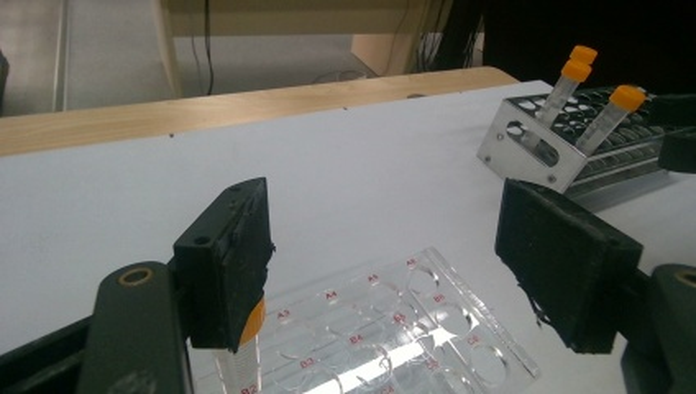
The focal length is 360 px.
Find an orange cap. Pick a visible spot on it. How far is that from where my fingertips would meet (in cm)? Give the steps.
Where the fingertips would meet: pixel (377, 220), depth: about 11.4 cm
Orange cap: pixel (627, 96), depth: about 27.3 cm
Forward = object depth - fingertip depth = 27.3 - 11.4 = 15.9 cm
Right of the fingertips: about 20.7 cm
Down from the fingertips: about -8.5 cm
Distance = sqrt(forward^2 + right^2 + down^2) = sqrt(15.9^2 + 20.7^2 + (-8.5)^2) = 27.5 cm
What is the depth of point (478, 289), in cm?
27.3
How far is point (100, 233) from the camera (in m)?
0.255
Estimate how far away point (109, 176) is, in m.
0.297
